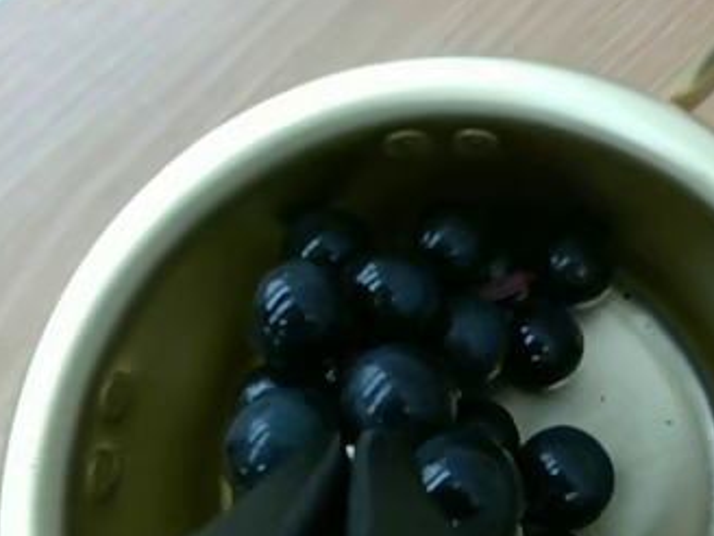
Verify: point (582, 312) has smaller depth from the camera than the pot near (466, 144). Reply YES or NO.

NO

What is the distance between the camera and point (601, 251) in millimeters? Roughly is fine.

about 191 mm

Estimate how far from the lens point (628, 378) is. Report lengths in millimeters. Roughly is fine.

about 206 mm

Please tell me the depth of point (545, 247) as seen from the camera. Report lengths in millimeters. Roughly is fine.

about 191 mm

distance camera point (573, 295)
Report lengths in millimeters. Roughly is fine.

about 194 mm

Determine whether point (499, 310) is located at a distance greater than 91 mm from the camera. Reply YES or NO.

YES

Between point (573, 295) and the pot near (466, 144), what's the distance in millimeters? Roughly is fine.

about 49 mm

